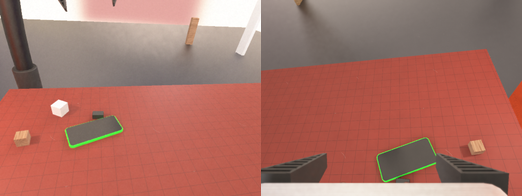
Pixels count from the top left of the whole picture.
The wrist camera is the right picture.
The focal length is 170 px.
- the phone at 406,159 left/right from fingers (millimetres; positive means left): -45
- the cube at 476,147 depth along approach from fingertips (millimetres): 237
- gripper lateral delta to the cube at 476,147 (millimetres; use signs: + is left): -204
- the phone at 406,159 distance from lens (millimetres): 419
